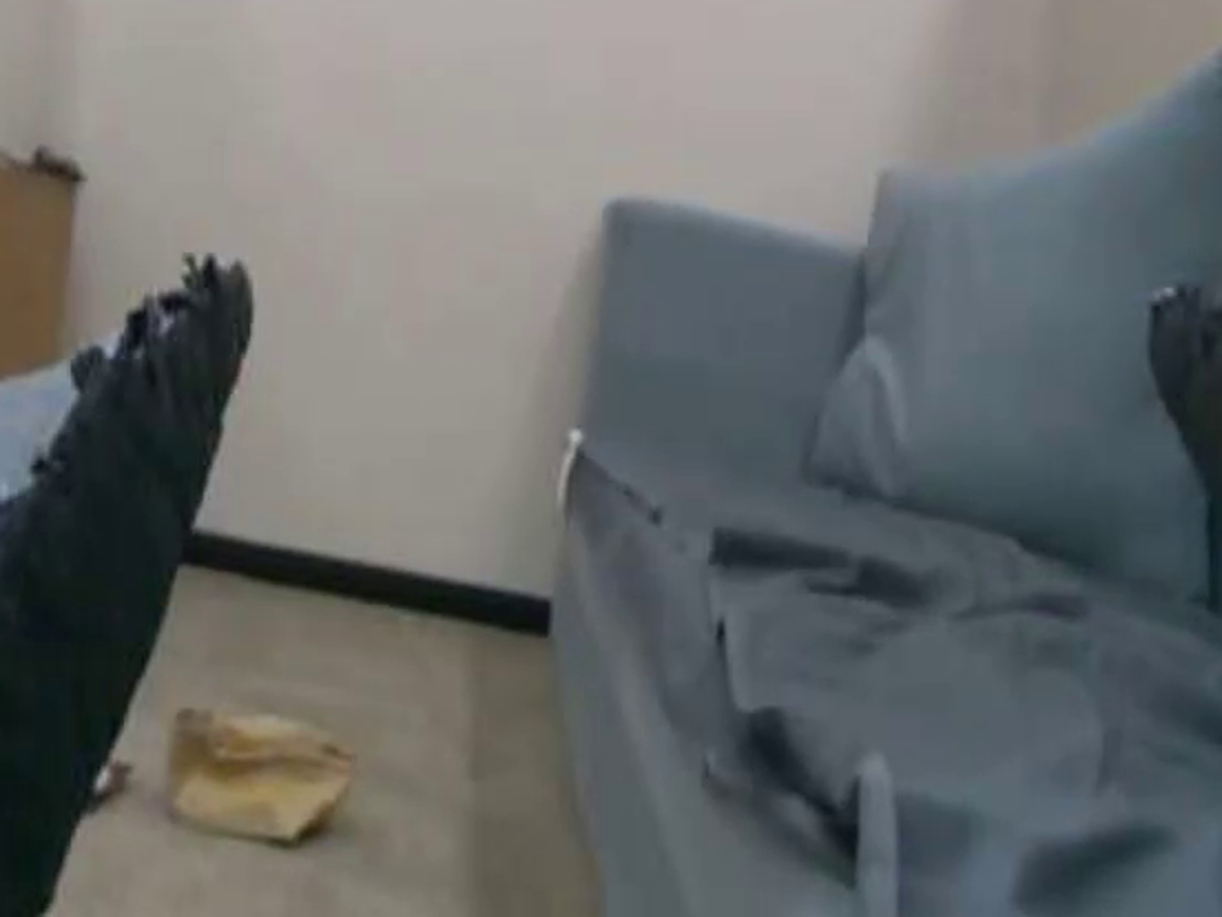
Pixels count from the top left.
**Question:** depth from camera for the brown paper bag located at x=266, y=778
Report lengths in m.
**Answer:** The brown paper bag located at x=266, y=778 sits about 1.084 m away.

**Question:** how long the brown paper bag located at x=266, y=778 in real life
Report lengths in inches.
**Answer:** close to 6.8 in

